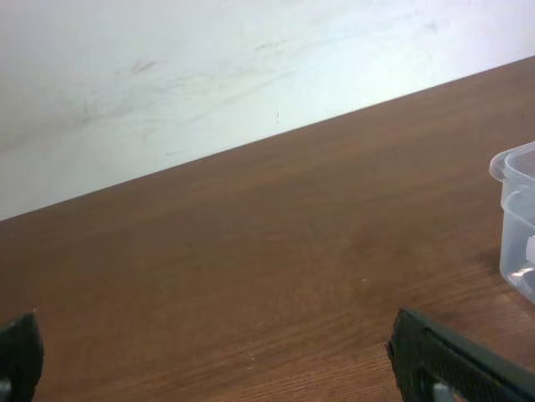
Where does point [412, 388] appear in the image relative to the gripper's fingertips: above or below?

below

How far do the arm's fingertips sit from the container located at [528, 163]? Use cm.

about 26.1 cm

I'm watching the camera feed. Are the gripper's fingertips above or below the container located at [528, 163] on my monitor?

below

